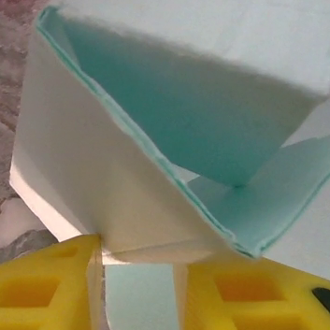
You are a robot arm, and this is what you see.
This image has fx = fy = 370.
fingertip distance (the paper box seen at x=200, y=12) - 6.5 cm
